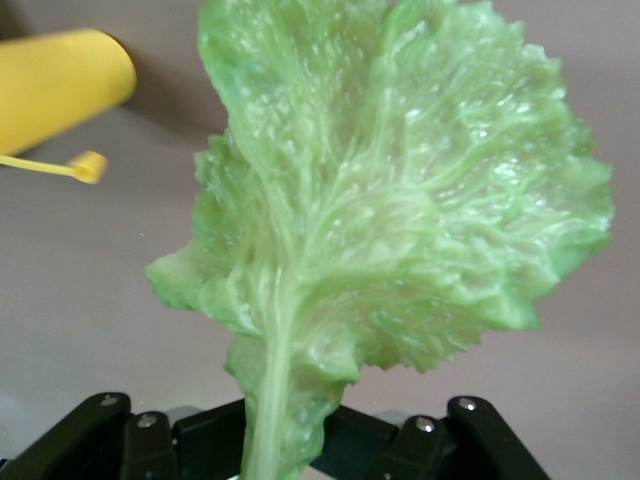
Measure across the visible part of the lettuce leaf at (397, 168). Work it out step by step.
Physical size ≈ 10.4 cm
Edge pixels: (152, 288), (564, 87)
Size in the image = √((564 − 152)² + (288 − 87)²) = 458 px
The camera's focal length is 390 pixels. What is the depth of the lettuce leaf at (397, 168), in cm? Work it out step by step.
Distance from the camera = focal length × physical size / size in the image = 390 × 10.4 / 458 = 8.9 cm
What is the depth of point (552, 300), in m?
0.338
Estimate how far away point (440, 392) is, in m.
0.437
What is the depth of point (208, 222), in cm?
9.8
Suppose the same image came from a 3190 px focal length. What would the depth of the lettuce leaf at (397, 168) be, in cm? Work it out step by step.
Distance from the camera = focal length × physical size / size in the image = 3190 × 10.4 / 458 = 72.4 cm
